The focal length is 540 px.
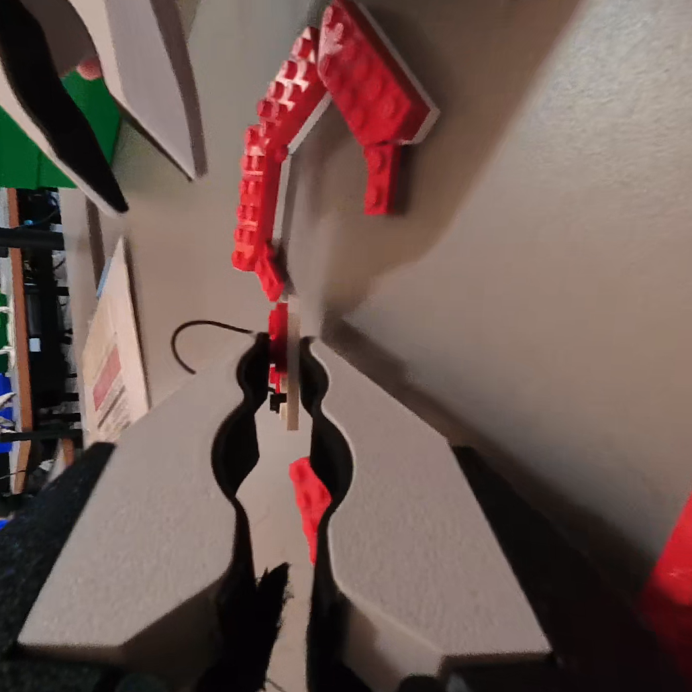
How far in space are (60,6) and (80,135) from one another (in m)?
0.039

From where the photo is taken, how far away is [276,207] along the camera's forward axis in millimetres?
194

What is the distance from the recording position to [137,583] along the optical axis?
0.214ft

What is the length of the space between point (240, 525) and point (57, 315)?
1.962 m

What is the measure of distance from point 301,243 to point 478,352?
8.1cm

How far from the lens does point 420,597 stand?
69mm

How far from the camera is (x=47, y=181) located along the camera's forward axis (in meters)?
0.390

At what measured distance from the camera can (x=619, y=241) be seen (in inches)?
3.87

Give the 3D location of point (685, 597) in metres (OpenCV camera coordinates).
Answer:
(0.047, 0.036, 0.079)

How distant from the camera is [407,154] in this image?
141 mm

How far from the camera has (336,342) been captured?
16.4cm

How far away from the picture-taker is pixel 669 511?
0.294ft

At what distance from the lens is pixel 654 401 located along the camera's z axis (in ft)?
0.304

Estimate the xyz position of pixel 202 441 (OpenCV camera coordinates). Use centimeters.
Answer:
(-2.6, 1.7, 9.2)

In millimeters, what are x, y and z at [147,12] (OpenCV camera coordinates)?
(-44, -72, 120)
